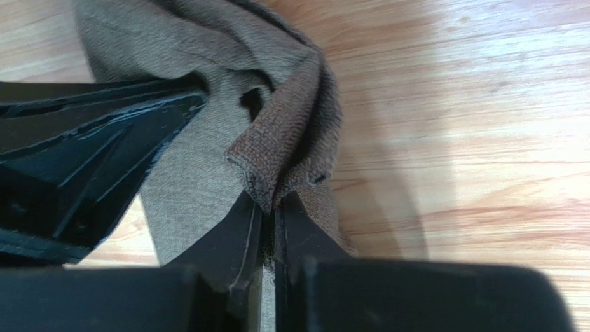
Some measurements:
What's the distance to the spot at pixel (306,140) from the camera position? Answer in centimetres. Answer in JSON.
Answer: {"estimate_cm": 12.9}
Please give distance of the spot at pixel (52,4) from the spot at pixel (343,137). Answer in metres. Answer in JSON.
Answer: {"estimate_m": 0.145}
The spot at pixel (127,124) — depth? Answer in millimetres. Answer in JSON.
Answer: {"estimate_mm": 147}
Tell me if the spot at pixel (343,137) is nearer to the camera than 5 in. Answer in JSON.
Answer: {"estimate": false}
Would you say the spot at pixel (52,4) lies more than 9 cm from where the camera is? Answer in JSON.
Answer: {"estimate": true}
